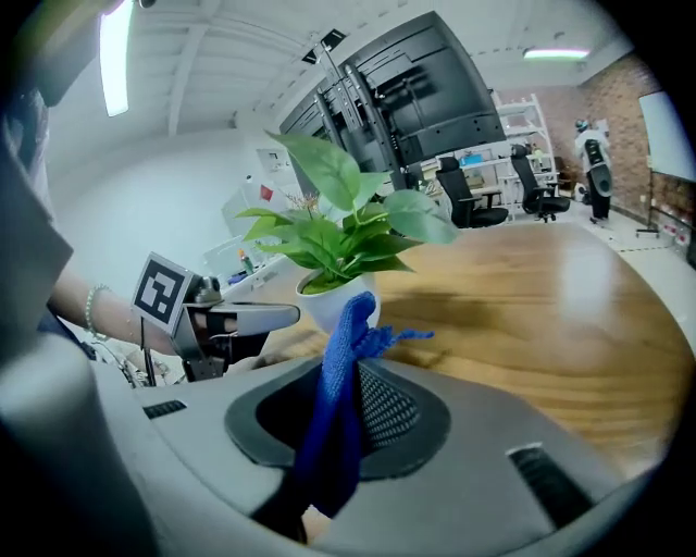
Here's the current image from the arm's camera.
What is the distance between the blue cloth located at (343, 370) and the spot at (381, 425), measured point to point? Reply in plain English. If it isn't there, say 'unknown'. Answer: About 38 mm, straight-line.
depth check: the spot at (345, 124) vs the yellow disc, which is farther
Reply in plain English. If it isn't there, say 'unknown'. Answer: unknown
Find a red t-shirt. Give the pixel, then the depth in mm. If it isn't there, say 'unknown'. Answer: unknown
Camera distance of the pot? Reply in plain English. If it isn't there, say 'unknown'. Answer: 156 mm.
